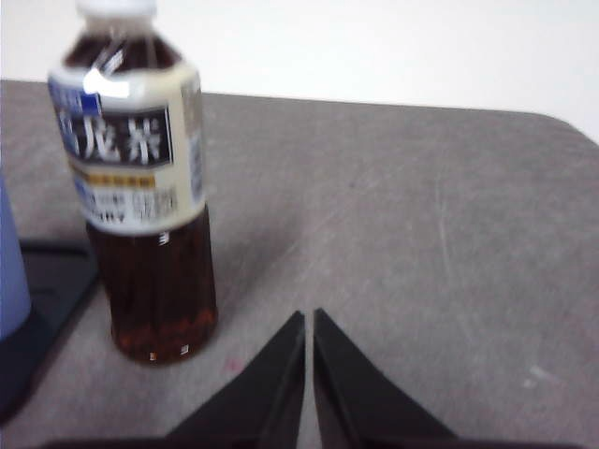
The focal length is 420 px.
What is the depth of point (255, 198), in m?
0.422
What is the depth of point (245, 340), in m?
0.274
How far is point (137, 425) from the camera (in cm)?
22.3
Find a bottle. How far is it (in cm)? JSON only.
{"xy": [125, 94], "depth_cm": 16.5}
